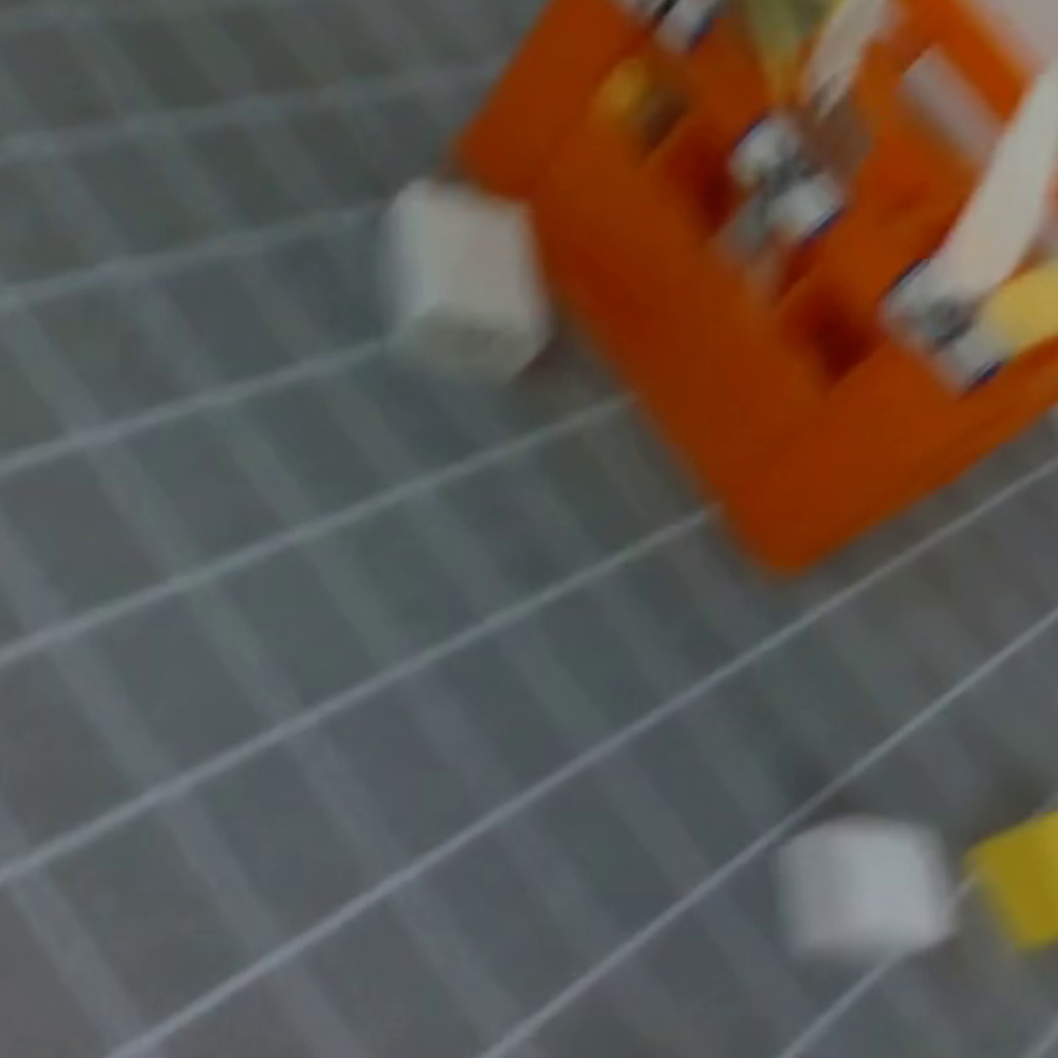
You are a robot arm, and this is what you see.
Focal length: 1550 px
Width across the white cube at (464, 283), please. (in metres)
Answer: Approx. 0.050 metres
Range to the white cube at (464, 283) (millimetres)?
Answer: Approx. 495 millimetres
